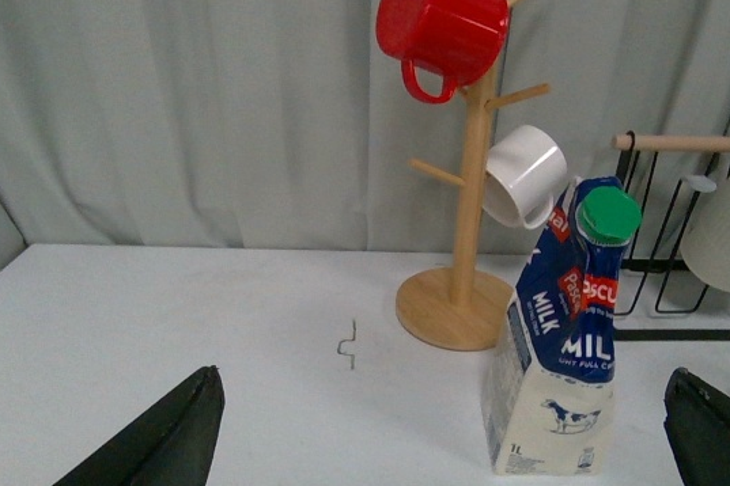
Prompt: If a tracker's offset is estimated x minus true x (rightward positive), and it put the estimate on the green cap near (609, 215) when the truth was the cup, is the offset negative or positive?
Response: positive

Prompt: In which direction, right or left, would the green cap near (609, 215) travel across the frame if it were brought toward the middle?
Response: left

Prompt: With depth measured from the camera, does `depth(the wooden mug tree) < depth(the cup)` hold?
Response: no

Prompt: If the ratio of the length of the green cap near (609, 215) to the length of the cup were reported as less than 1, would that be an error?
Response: no

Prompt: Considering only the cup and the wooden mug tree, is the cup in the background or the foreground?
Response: the foreground

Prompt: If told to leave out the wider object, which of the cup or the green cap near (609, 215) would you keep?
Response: the green cap

